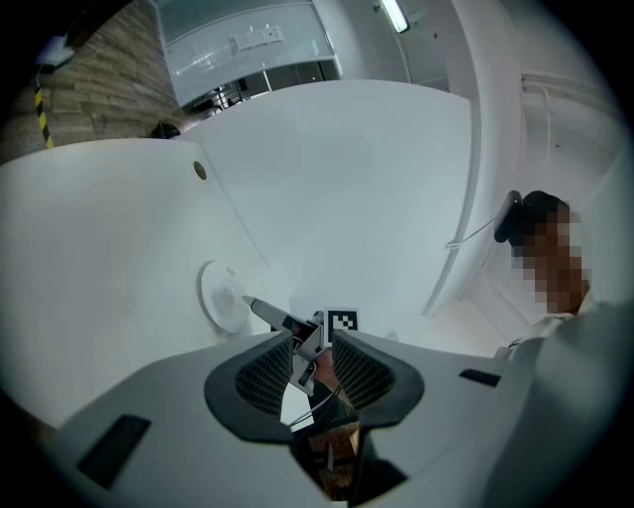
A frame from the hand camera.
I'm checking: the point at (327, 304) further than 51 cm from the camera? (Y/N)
Y.
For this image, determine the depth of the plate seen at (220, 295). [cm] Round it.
Roughly 30 cm.
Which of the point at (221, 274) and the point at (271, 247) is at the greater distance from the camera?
The point at (271, 247).
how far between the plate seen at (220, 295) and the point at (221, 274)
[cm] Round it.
Roughly 6 cm.
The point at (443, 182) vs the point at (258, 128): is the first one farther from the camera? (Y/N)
Y.
